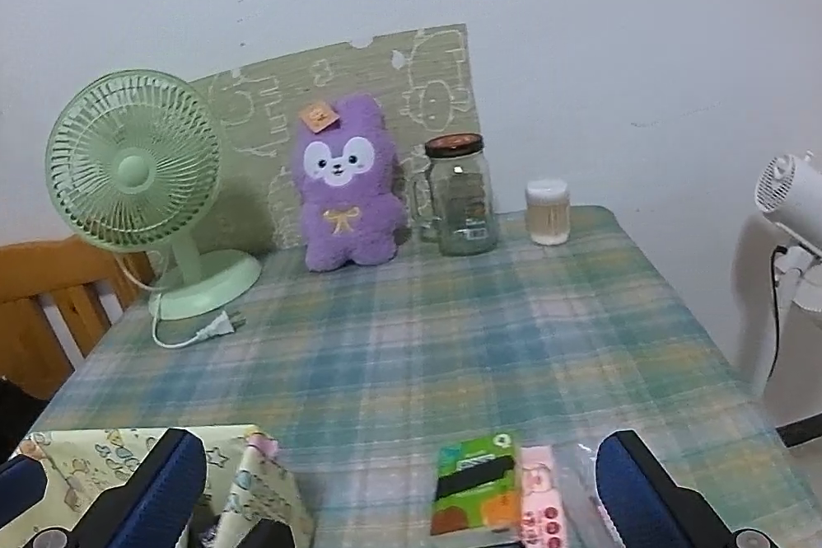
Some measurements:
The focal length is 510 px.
1. What are the camera-frame x, y, z coordinates of the green desk fan, in cm? The axes are x right, y down, z forward.
-28.8, -16.4, 48.5
2. What are the coordinates, in cm, of the purple plush toy in a camera-centered frame with axes x right, y down, z forward?
-7.1, -16.3, 61.5
